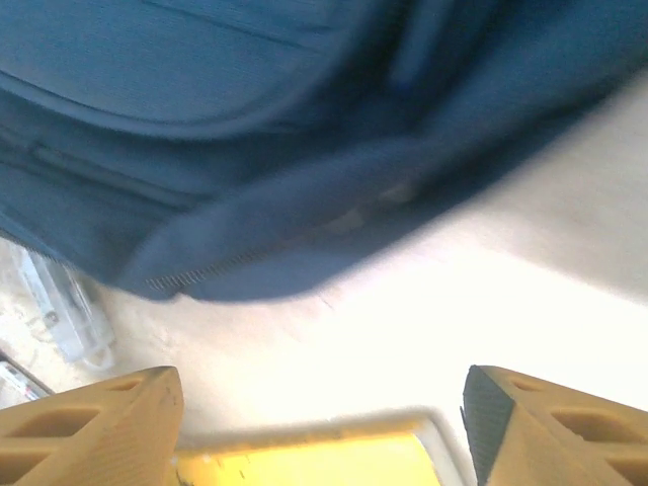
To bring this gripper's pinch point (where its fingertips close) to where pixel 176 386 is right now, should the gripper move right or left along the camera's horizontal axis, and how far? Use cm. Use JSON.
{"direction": "left", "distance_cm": 3.4}

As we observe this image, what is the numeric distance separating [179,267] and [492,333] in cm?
10.1

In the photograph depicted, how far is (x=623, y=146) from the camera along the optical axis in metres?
0.105

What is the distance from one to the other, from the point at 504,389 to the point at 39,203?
13.2 cm

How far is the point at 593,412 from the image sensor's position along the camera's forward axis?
0.232 ft

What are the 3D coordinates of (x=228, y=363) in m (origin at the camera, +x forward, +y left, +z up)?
(0.201, 0.047, -0.062)

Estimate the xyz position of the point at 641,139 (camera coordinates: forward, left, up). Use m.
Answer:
(0.103, -0.083, 0.026)

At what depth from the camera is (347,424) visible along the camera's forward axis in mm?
171

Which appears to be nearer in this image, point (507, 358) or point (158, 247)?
point (158, 247)

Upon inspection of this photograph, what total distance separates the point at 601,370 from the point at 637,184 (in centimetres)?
5.5

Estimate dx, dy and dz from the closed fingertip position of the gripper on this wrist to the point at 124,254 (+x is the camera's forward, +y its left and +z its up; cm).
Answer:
(1.6, 5.6, 3.0)

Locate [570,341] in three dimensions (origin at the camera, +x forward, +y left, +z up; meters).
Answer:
(0.121, -0.076, -0.031)

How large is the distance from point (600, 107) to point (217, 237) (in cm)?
10.5

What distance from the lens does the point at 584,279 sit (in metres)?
0.116

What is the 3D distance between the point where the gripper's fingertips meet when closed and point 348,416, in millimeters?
87

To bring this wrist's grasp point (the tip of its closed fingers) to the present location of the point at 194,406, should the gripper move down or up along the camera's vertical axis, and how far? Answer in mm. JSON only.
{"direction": "down", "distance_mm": 59}

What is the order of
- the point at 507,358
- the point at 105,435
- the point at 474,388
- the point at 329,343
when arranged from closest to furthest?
the point at 105,435 < the point at 474,388 < the point at 507,358 < the point at 329,343

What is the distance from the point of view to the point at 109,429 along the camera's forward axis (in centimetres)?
6.5

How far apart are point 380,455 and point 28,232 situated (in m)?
0.151

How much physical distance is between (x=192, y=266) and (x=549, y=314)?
10.7cm

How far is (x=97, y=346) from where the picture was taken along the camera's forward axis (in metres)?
0.249

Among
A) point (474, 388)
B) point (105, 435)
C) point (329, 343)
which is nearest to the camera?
point (105, 435)

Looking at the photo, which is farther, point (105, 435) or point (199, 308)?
point (199, 308)

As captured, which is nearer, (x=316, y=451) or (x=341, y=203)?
(x=341, y=203)

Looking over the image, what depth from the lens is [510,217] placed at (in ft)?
0.402

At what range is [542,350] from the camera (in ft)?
0.412

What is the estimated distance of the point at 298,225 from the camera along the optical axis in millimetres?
95
